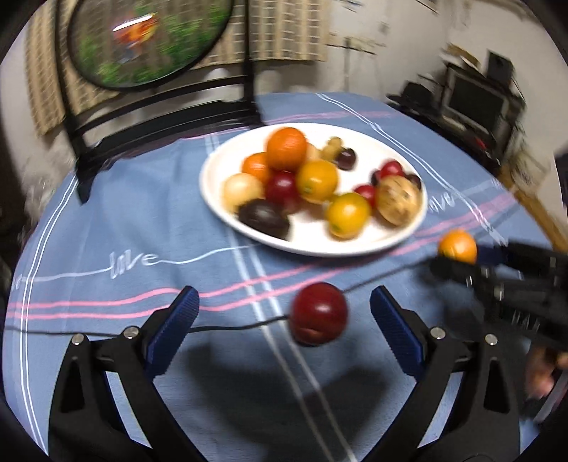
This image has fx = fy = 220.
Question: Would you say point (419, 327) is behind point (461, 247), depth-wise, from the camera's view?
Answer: no

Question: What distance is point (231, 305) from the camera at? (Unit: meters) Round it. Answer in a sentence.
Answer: From the look of it, point (231, 305) is 0.15 m from the camera.

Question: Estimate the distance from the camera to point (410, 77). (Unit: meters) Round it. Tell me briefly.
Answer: The depth at point (410, 77) is 1.03 m.

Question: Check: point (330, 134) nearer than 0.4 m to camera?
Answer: yes

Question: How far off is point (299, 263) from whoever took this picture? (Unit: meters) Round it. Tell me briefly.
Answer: The distance from the camera to point (299, 263) is 0.18 m.

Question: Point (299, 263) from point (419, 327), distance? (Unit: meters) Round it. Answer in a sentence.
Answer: The direct distance between point (299, 263) and point (419, 327) works out to 0.12 m.

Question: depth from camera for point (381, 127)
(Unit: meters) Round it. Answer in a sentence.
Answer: The estimated depth of point (381, 127) from the camera is 0.38 m.

